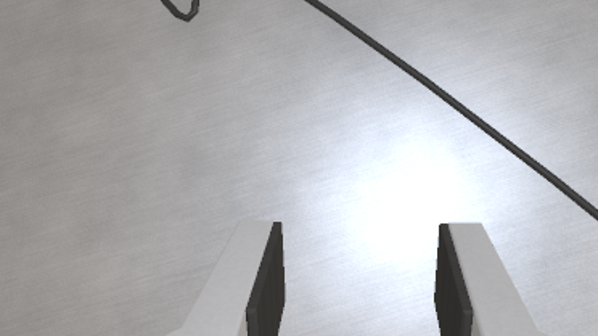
Point x=351, y=325 is how far from the camera? Roughly is fine. Answer: It's 19 cm away.
In this photo, does point x=372, y=227 lie less than 33 cm from the point the shot was taken from? Answer: yes
Point x=0, y=227 — depth? Roughly is fine. Answer: Close to 23 cm.
the depth at point x=298, y=280? Roughly is fine. Answer: Maybe 19 cm.
Is point x=45, y=224 nearer to the point the photo was taken from than point x=487, y=55? Answer: no
Range to point x=79, y=31? Roughly is fine. Answer: Around 24 cm.
distance point x=372, y=227 and point x=487, y=55
Roughly is fine. Answer: Around 8 cm, point to point.
